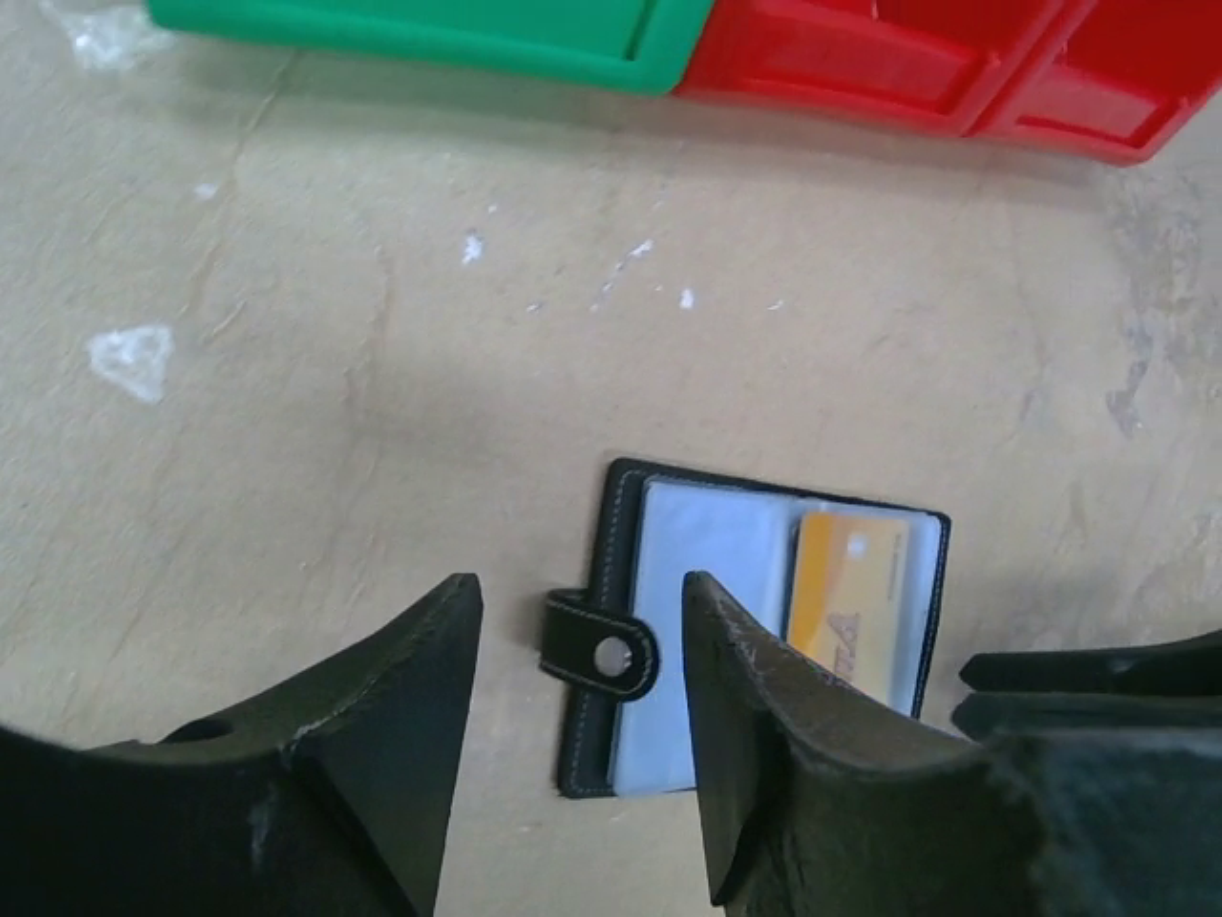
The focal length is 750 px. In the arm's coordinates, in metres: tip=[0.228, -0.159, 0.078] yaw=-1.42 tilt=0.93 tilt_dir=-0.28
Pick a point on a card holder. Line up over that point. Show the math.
Card holder: at (604, 650)
Where the gripper would land: (469, 549)
Gap right in the picture ~ 0.027 m
Gap up in the picture ~ -0.025 m
Picture right, in the arm's axes = (cos(yaw), sin(yaw)) = (cos(-1.42), sin(-1.42)) = (0.150, -0.989)
Picture up, in the arm's axes = (-sin(yaw), cos(yaw)) = (0.989, 0.150)
Move = gap right * picture right + gap up * picture up = 0.027 * (0.150, -0.989) + (-0.025) * (0.989, 0.150) = (-0.021, -0.030) m
Target = tip + move = (0.228, -0.159) + (-0.021, -0.030) = (0.207, -0.189) m
Distance to move = sqrt((-0.021)**2 + (-0.030)**2) = 0.037 m
Lined up before the move (within 0.02 m)? 0.037 >= 0.02, so no
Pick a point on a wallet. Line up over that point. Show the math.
Wallet: at (799, 554)
Where the gripper would land: (469, 549)
Gap right in the picture ~ 0.112 m
Gap up in the picture ~ -0.008 m
Picture right, in the arm's axes = (cos(yaw), sin(yaw)) = (cos(-1.42), sin(-1.42)) = (0.150, -0.989)
Picture up, in the arm's axes = (-sin(yaw), cos(yaw)) = (0.989, 0.150)
Move = gap right * picture right + gap up * picture up = 0.112 * (0.150, -0.989) + (-0.008) * (0.989, 0.150) = (0.009, -0.112) m
Target = tip + move = (0.228, -0.159) + (0.009, -0.112) = (0.237, -0.271) m
Distance to move = sqrt(0.009**2 + (-0.112)**2) = 0.112 m
Lined up before the move (within 0.02 m)? 0.112 >= 0.02, so no
